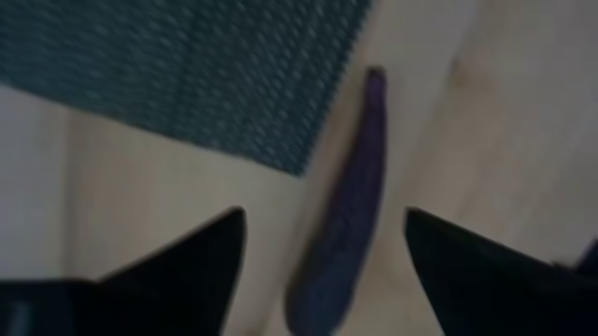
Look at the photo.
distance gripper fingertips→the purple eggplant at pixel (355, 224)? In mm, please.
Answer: 70
